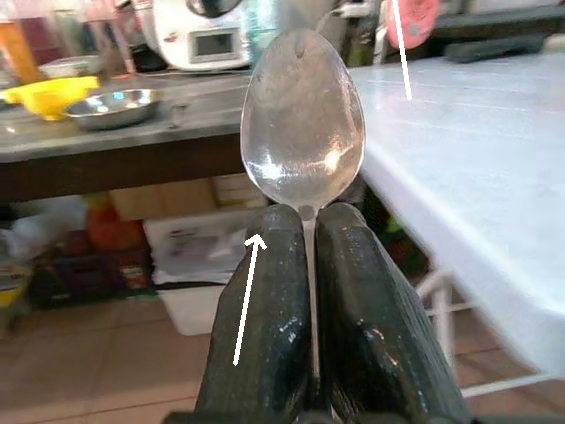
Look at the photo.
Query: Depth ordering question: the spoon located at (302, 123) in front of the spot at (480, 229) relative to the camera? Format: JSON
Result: {"result": true}
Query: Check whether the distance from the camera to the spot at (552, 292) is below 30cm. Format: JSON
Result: {"result": true}
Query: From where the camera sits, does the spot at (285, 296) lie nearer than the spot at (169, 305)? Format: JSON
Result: {"result": true}
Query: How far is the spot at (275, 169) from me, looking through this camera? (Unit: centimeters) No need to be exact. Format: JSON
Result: {"result_cm": 12}
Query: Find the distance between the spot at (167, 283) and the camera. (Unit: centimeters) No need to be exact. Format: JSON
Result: {"result_cm": 95}
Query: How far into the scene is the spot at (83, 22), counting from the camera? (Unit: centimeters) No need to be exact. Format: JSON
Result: {"result_cm": 101}
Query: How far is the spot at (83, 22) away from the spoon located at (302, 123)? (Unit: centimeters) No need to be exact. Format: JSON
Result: {"result_cm": 116}
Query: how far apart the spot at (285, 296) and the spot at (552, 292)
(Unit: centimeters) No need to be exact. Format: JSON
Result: {"result_cm": 18}
